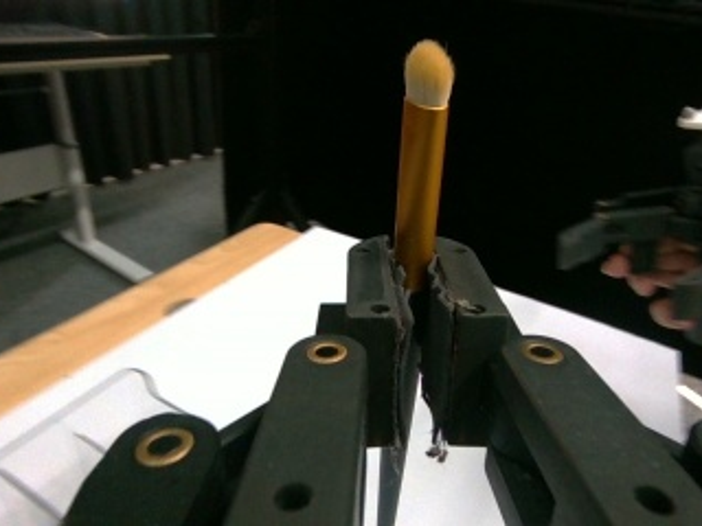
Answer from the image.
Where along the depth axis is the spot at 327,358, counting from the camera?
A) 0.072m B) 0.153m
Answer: A) 0.072m
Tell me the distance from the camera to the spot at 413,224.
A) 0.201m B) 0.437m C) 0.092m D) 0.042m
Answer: C) 0.092m
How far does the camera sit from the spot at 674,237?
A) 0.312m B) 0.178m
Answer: A) 0.312m
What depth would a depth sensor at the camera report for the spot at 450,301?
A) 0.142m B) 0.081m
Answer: B) 0.081m
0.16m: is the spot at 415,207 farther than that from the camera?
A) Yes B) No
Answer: B) No
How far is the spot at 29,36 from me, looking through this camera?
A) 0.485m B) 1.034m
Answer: B) 1.034m
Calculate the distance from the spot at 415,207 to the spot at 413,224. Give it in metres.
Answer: 0.004m
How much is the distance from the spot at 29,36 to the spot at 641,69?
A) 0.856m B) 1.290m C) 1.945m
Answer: B) 1.290m
